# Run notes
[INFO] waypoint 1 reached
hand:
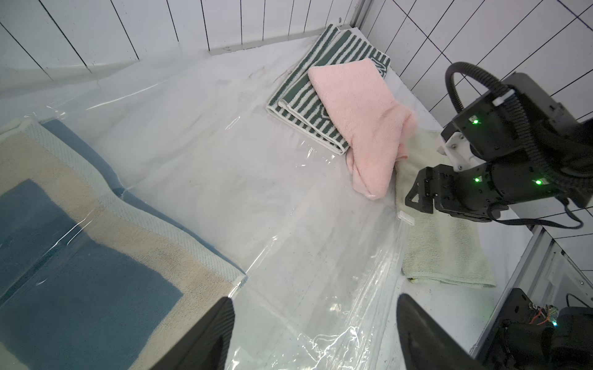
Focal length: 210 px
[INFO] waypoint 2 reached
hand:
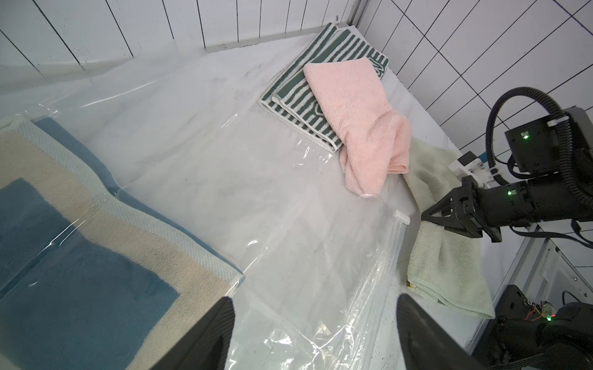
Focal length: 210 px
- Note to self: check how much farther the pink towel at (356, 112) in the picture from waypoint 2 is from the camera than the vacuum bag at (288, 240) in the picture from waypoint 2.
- About 4.2 inches.
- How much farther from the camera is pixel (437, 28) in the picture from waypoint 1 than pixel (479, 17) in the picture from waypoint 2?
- 2.6 inches.
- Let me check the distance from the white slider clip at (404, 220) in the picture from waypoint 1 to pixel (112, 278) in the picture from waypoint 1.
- About 17.8 inches.
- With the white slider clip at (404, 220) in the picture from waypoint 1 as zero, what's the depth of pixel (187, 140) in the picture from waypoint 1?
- About -2.4 inches.
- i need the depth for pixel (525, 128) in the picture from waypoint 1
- About 7.8 inches.
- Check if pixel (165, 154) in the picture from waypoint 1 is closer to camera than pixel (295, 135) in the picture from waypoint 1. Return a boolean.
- True
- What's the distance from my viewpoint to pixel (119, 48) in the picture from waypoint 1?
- About 13.7 inches.
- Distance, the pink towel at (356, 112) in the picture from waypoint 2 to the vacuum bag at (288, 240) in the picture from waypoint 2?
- About 11.1 inches.
